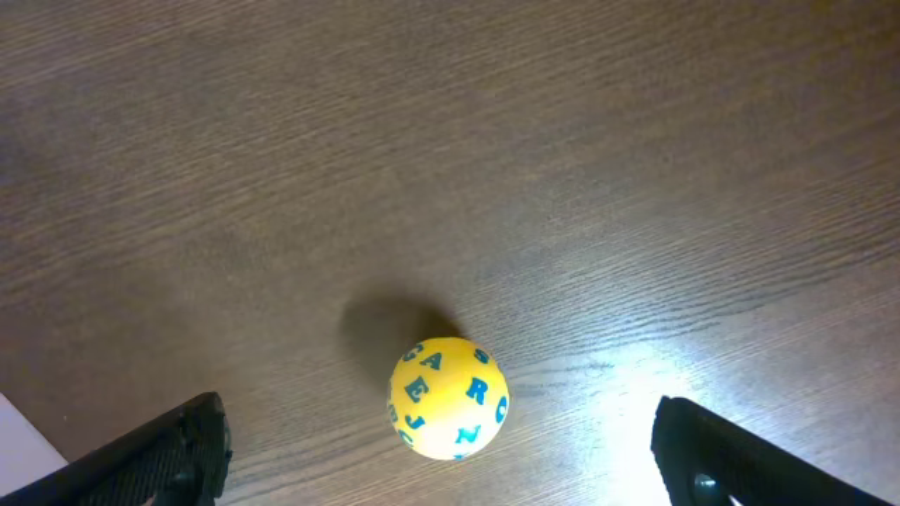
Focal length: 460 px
The span of the yellow lettered ball from edge to edge is 6.4 cm.
